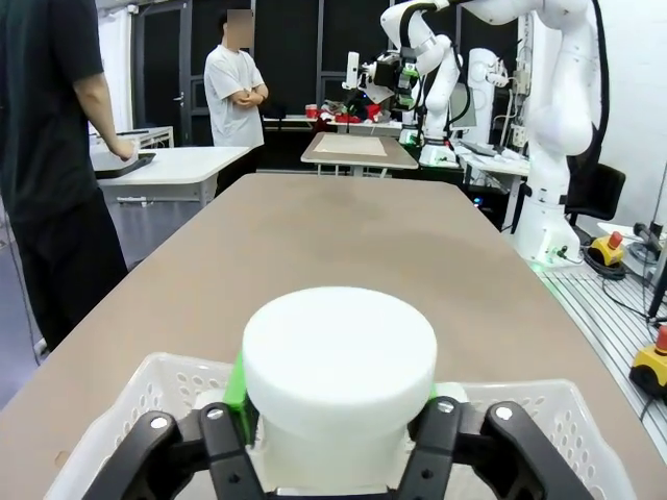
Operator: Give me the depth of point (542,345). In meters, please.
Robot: ~0.364 meters
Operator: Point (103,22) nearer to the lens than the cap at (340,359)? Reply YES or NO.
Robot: NO
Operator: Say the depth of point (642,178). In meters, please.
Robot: ~2.216 meters
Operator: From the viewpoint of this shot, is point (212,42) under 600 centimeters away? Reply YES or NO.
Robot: YES
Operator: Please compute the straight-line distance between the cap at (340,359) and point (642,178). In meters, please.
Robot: ~3.320 meters
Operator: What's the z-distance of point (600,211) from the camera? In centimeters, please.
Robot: ~216.1 centimeters
